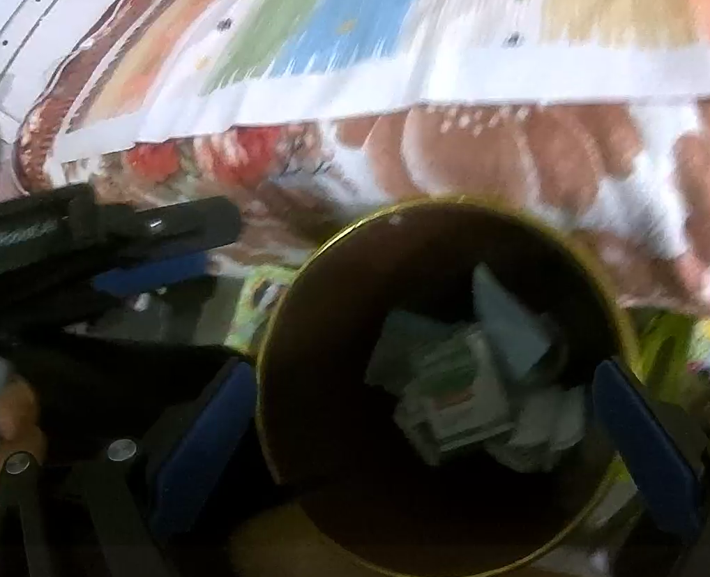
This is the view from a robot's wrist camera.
<question>Which one is closer up, the spot at (265, 161) or the spot at (395, 571)?</question>
<answer>the spot at (395, 571)</answer>
<question>What is the depth value of the spot at (439, 465)?</question>
<answer>38.0 cm</answer>
<question>What's the difference between how far the spot at (444, 271) is and how far the spot at (294, 440) is from the camera?</question>
<answer>5.3 cm</answer>
<question>I'm wondering how far the spot at (289, 416) is from the spot at (294, 440).</question>
<answer>1.8 cm</answer>
<question>Is the spot at (289, 416) more than 20 cm from where the picture was taken?</question>
<answer>yes</answer>
<question>Can you tell how far the spot at (485, 254) is from the camera?</question>
<answer>31.4 cm</answer>
